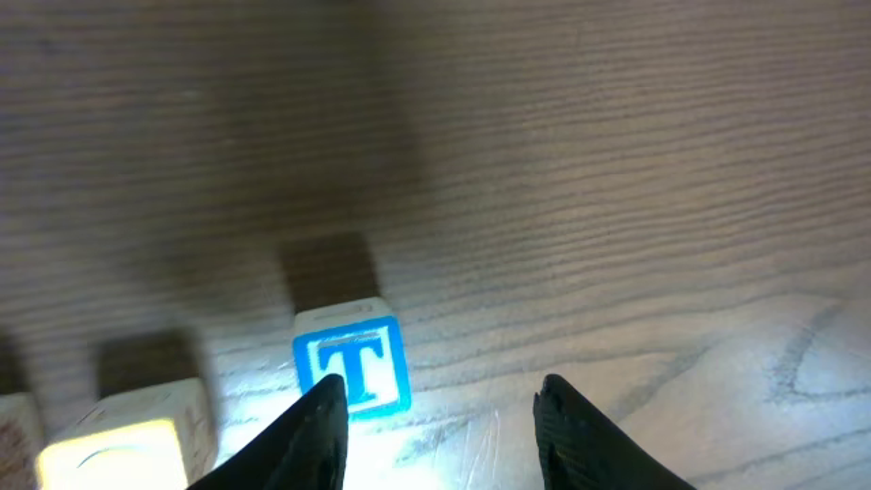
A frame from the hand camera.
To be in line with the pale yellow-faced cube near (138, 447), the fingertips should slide 74 millimeters left.
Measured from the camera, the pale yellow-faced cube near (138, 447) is 109 millimeters away.
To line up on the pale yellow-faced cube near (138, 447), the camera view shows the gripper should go down.
